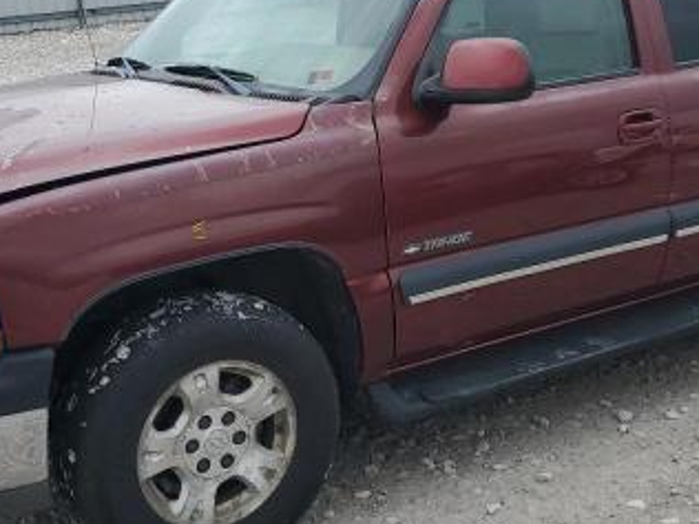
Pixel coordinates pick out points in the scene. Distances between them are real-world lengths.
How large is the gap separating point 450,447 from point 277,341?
3.78 ft

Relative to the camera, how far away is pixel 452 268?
3.63 meters

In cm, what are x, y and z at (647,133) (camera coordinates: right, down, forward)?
(103, -44, 405)

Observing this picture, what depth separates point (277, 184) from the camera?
324 cm

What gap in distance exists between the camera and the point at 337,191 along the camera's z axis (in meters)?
3.35

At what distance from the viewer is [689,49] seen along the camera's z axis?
13.9 feet

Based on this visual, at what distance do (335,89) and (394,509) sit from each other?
1334mm

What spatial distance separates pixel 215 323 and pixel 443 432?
4.63ft

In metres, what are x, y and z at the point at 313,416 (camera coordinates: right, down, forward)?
(-0.10, 0.45, 3.39)

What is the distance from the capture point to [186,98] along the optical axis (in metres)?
3.58

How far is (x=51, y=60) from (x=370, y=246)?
14501mm

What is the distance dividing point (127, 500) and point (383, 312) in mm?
931

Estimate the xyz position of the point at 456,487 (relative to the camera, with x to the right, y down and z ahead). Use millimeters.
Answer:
(353, 743, 3868)

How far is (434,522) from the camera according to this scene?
3.65 m

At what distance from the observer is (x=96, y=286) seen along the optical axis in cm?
299

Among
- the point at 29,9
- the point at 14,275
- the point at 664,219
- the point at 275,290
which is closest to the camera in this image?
the point at 14,275

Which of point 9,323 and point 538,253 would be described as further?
point 538,253

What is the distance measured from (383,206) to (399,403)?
626 millimetres

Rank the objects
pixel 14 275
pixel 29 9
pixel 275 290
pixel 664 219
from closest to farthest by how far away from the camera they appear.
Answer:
pixel 14 275 < pixel 275 290 < pixel 664 219 < pixel 29 9

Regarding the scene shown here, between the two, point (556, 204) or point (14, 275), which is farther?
point (556, 204)

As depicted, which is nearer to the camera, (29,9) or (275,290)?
(275,290)

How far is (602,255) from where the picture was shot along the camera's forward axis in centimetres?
401

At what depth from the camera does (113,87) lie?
12.7 feet
